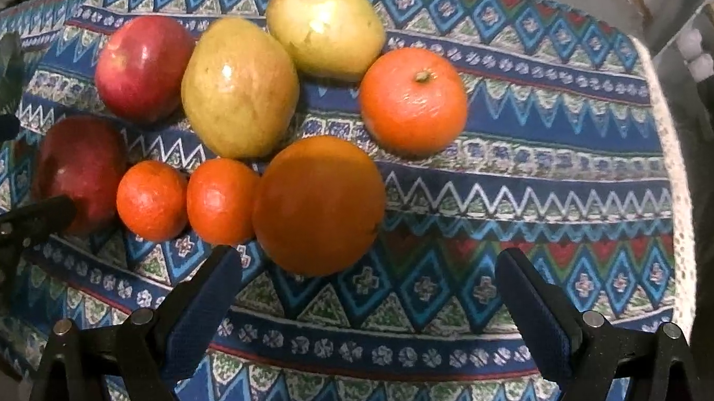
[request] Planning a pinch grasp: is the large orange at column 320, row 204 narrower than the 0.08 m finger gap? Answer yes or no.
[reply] Yes.
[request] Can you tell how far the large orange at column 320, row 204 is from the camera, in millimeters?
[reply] 129 mm.
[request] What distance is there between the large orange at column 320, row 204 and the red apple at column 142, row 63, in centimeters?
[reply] 13.3 cm.
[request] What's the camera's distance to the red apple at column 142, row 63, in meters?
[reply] 0.146 m.
